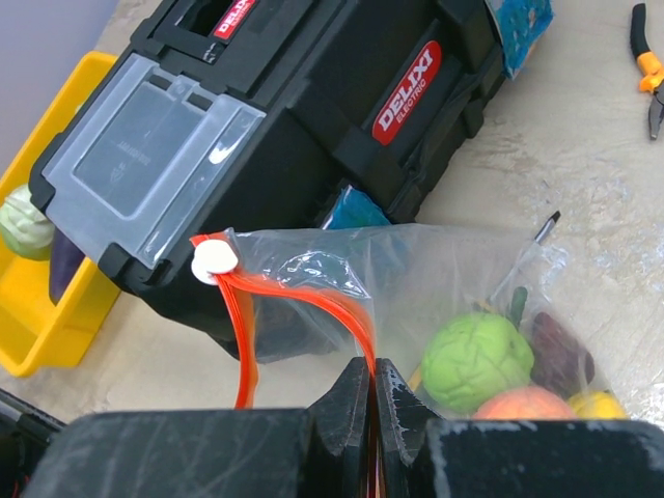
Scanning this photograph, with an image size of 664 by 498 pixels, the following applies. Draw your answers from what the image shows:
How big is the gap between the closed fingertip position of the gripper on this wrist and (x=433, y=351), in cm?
14.5

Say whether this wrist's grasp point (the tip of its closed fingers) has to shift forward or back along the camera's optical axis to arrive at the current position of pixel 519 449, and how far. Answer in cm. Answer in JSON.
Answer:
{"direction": "back", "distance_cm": 11.4}

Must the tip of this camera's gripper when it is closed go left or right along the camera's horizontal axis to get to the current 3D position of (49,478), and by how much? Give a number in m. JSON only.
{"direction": "left", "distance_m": 0.032}

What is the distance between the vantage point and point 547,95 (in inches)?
15.70

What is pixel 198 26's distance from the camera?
318mm

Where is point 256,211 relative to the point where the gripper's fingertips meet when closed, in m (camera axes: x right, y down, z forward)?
(-0.054, -0.059, 0.112)

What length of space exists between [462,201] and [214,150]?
23.5 centimetres

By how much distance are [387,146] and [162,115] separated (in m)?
0.140

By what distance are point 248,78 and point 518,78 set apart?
0.935ft

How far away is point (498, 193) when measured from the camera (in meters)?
0.389

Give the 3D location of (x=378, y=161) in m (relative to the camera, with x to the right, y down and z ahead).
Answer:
(0.029, -0.054, 0.279)

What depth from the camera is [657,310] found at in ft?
0.997

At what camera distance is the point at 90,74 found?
64.5cm

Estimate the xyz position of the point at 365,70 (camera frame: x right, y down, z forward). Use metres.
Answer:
(0.020, -0.106, 0.266)

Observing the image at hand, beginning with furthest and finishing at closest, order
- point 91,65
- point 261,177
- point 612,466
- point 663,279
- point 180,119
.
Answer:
point 91,65 > point 663,279 > point 180,119 > point 261,177 > point 612,466

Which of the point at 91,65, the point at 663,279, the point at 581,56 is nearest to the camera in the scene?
the point at 663,279

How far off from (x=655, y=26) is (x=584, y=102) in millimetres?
94

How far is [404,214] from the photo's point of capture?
0.321m

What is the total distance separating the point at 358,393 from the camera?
0.101 meters

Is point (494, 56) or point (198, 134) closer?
point (198, 134)

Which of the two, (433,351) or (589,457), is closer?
(589,457)

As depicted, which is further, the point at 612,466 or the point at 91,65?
the point at 91,65

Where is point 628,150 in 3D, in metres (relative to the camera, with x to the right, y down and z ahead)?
(0.246, -0.082, 0.350)

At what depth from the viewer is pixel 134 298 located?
21.37 inches

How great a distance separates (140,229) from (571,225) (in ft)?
1.032

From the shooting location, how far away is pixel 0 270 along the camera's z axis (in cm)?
65.4

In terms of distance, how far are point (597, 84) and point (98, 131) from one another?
402 mm
